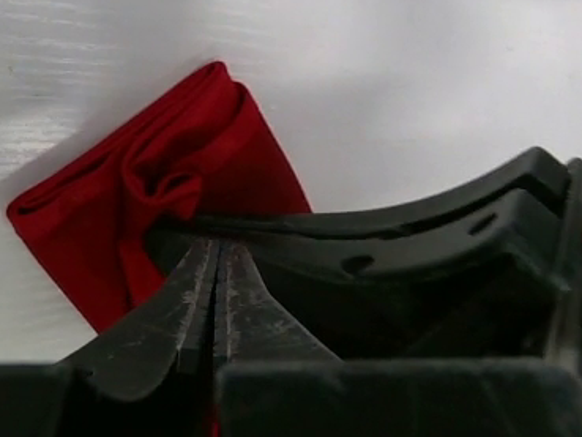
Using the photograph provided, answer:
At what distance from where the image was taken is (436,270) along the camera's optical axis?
5.23 inches

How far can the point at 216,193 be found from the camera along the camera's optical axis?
204 mm

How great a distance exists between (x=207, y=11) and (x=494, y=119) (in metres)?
0.175

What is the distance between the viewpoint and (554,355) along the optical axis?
0.388 ft

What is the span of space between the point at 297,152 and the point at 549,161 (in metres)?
0.106

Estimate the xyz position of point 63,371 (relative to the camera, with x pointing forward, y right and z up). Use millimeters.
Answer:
(35, -13, -9)

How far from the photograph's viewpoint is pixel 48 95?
17.1 centimetres

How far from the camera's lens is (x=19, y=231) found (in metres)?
0.177

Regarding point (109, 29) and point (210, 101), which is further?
point (210, 101)

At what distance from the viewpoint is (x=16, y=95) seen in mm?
165

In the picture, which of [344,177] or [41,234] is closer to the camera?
[41,234]

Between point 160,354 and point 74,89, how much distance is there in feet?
0.388

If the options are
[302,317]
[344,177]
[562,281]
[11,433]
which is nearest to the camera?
[11,433]

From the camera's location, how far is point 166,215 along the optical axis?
195 millimetres

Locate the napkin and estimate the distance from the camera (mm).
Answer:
(74, 234), 186 mm

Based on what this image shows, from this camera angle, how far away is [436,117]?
28.2cm

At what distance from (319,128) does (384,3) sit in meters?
0.053

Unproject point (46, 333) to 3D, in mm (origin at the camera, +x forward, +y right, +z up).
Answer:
(205, -83, -39)
